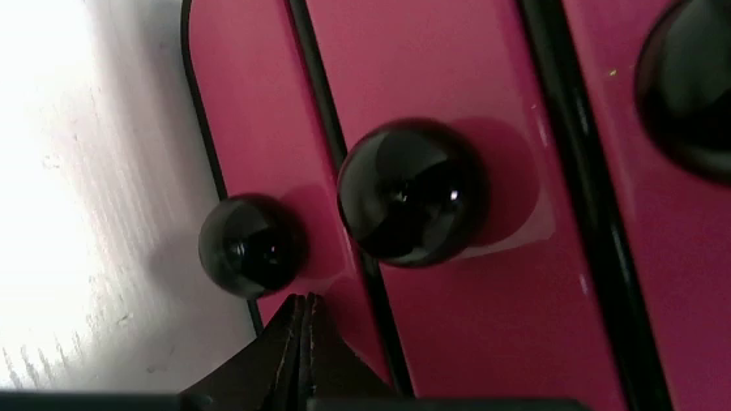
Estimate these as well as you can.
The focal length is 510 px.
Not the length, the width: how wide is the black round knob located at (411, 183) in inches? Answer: 1.2 inches
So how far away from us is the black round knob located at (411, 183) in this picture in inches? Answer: 3.7 inches
